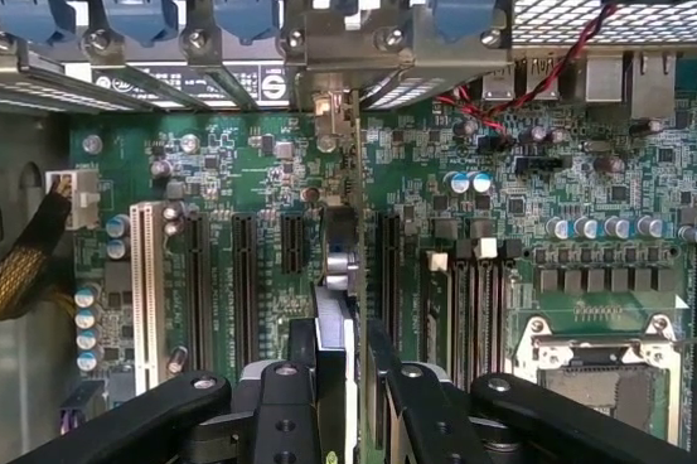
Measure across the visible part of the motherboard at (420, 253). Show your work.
Physical size ≈ 27.3 cm
Edge pixels: (74, 253), (695, 253)
Size in pixels = 695 - 74 = 621 px
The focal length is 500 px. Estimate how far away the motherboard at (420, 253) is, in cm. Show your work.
Distance = focal length · physical size / size in pixels = 500 · 27.3 / 621 = 22.0 cm
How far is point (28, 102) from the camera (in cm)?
16.2
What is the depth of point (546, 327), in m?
0.218
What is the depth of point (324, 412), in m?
0.123
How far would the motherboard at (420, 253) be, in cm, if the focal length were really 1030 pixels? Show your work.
Distance = focal length · physical size / size in pixels = 1030 · 27.3 / 621 = 45.3 cm
